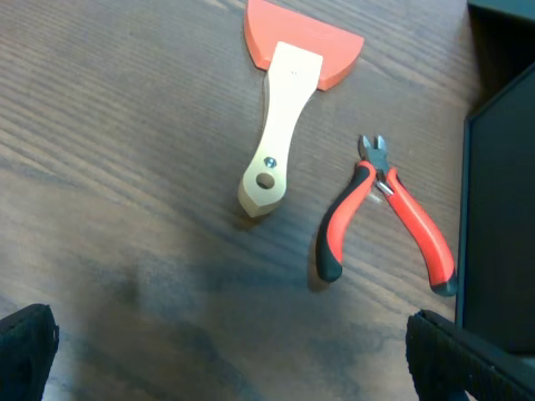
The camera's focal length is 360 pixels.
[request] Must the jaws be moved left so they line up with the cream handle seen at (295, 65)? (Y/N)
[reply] N.
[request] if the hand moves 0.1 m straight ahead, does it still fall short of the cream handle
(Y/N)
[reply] Y.
